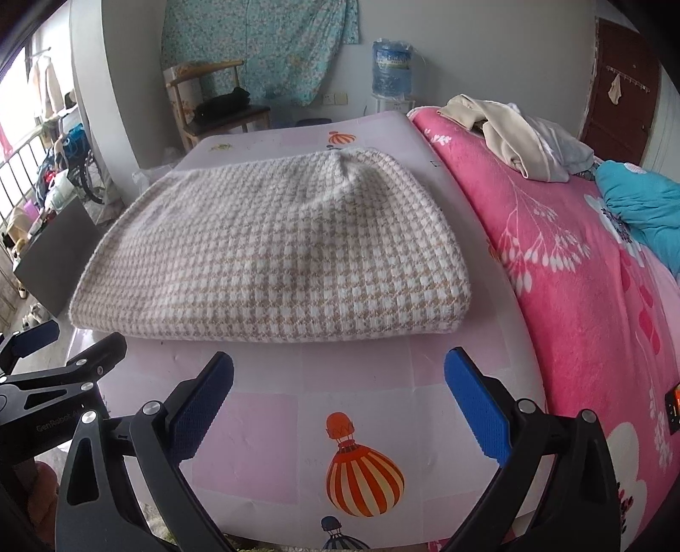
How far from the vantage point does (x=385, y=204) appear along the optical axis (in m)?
0.268

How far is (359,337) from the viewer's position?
0.202 metres

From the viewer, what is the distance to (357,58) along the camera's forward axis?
118.1cm

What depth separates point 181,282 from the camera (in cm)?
21.4

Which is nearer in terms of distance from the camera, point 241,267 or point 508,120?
point 241,267

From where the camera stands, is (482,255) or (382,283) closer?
(382,283)

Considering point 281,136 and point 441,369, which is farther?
point 281,136

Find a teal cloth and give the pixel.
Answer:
[646,208]

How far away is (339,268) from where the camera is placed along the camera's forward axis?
0.710 feet

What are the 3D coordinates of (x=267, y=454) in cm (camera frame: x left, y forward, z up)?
(5.3, 16.5, -13.2)

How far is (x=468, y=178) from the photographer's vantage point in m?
0.361

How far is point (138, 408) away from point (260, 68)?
1.794m

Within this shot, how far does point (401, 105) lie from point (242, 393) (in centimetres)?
163.4

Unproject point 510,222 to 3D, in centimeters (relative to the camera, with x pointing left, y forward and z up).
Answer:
(-22.9, 28.6, 8.1)

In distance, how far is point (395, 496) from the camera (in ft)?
0.462

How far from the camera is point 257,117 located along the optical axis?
988 mm

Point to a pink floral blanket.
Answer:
[574, 276]

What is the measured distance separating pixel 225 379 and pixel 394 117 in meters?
0.629

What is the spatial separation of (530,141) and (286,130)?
0.564m
